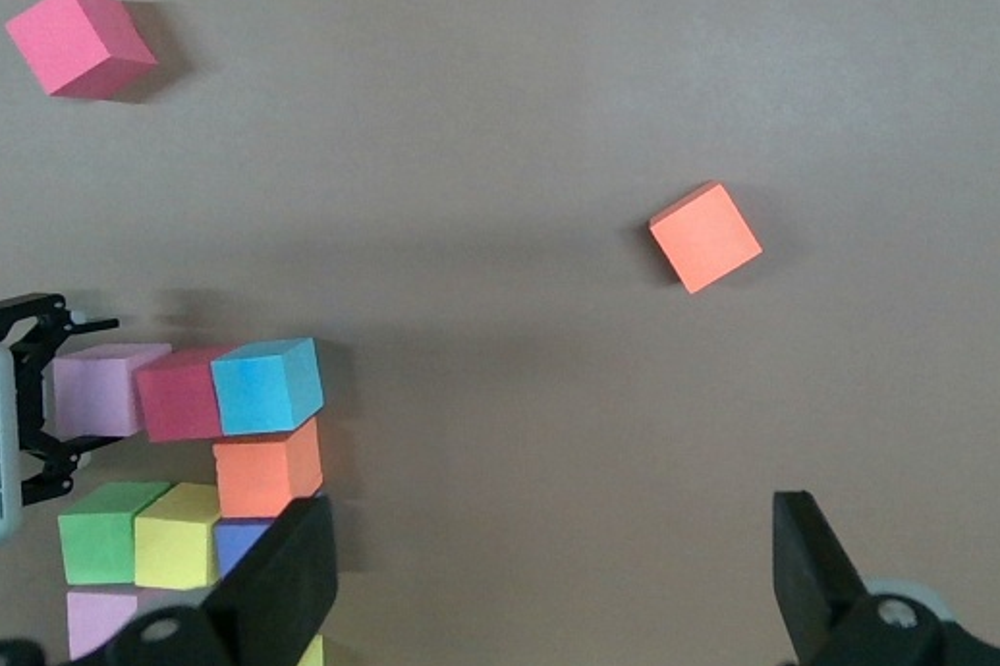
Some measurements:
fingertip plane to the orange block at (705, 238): 390 mm
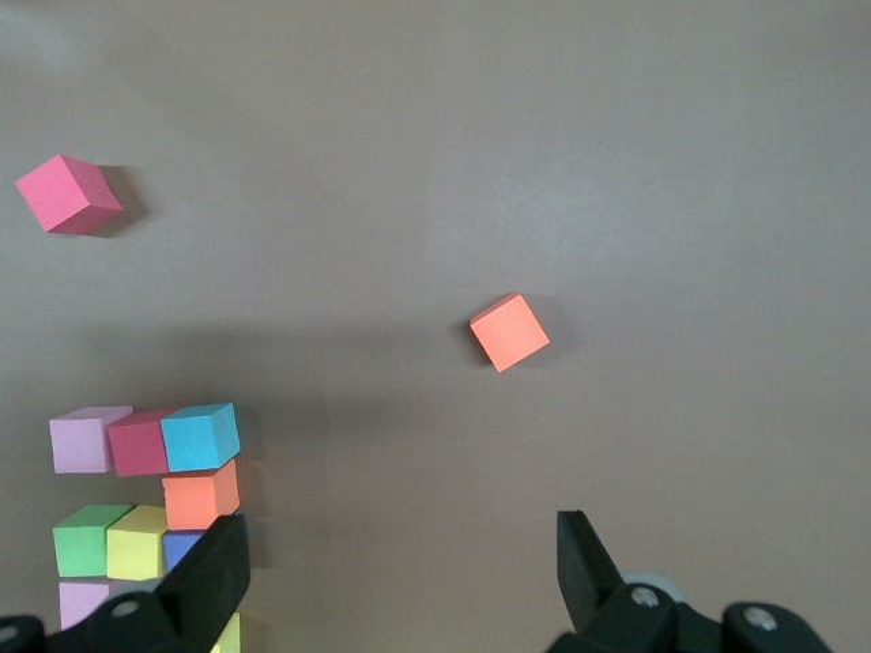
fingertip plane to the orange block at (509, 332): 389 mm
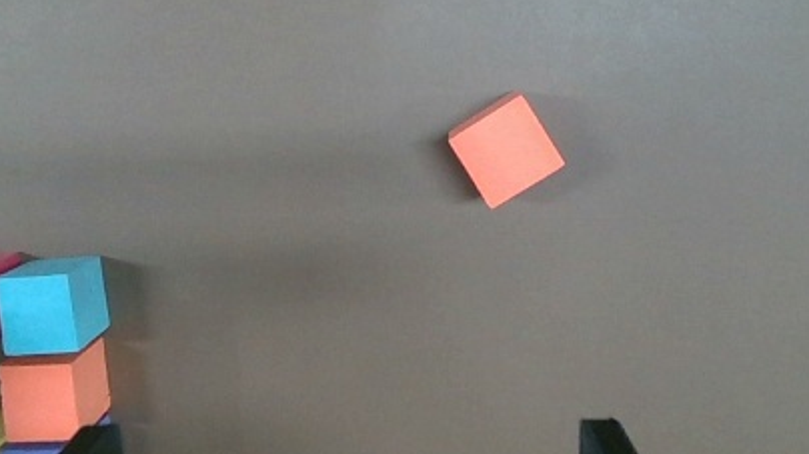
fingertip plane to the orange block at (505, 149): 390 mm
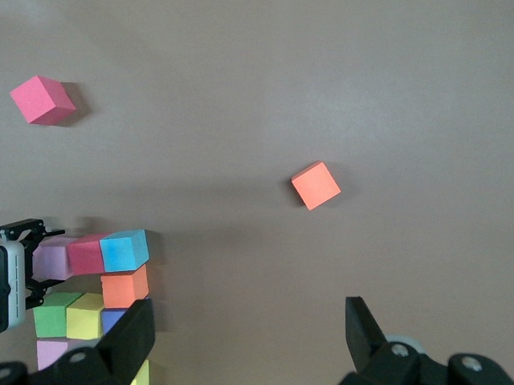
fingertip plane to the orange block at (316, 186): 390 mm
